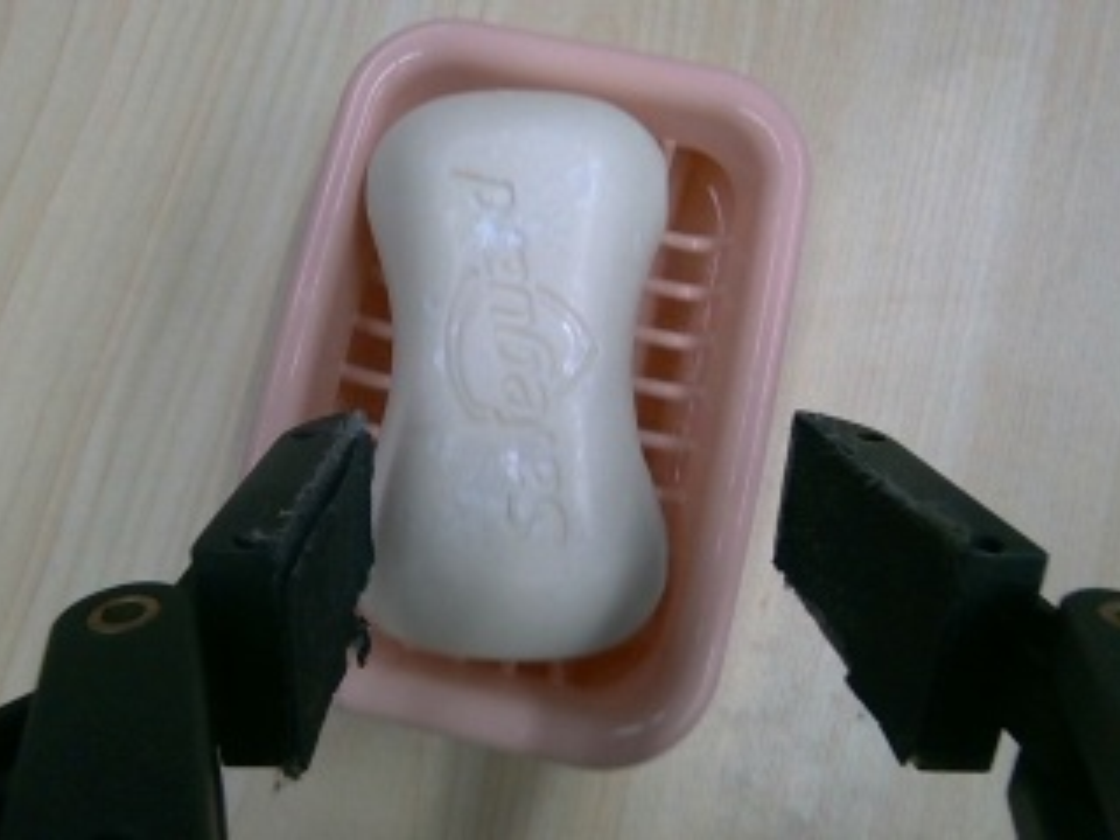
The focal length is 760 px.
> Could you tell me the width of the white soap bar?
0.037 meters.
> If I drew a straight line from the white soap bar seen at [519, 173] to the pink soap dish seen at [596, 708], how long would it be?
0.087 meters.
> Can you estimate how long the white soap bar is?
0.090 meters.
